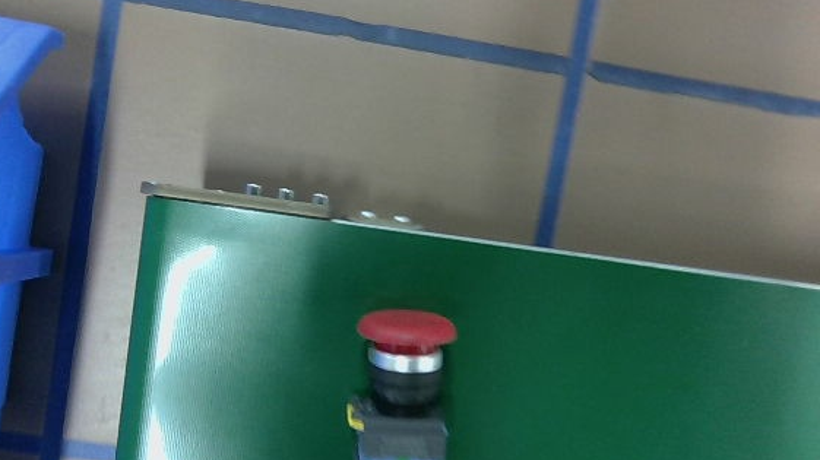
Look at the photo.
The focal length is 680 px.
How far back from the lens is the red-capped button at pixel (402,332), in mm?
around 279 mm
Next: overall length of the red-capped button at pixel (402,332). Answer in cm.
around 4 cm
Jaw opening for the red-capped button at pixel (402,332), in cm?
around 2 cm
